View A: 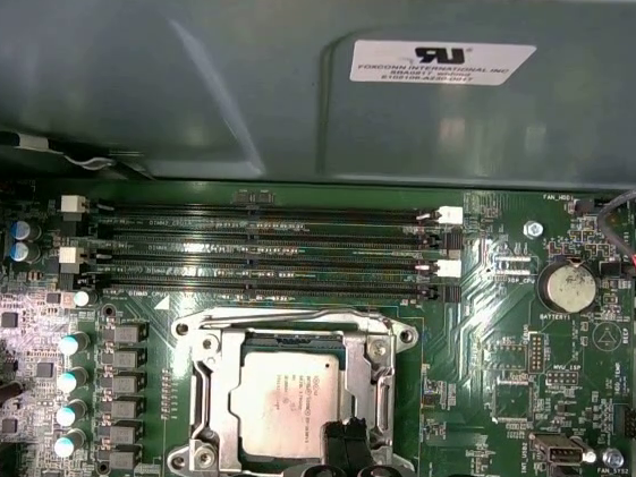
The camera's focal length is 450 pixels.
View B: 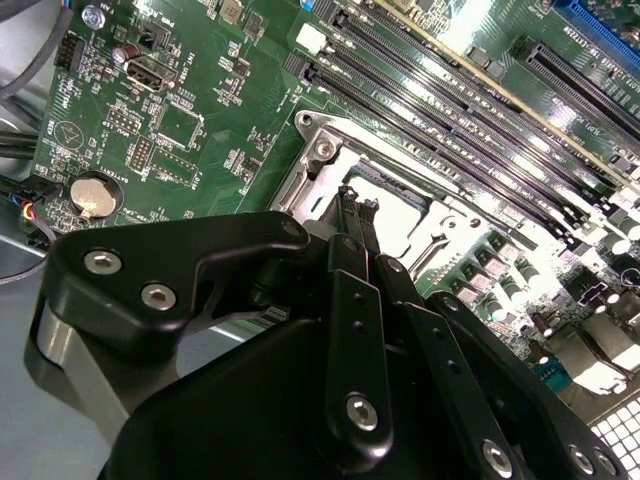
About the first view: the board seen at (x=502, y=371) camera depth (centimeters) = 18.7
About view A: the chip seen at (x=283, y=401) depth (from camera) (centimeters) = 17.8
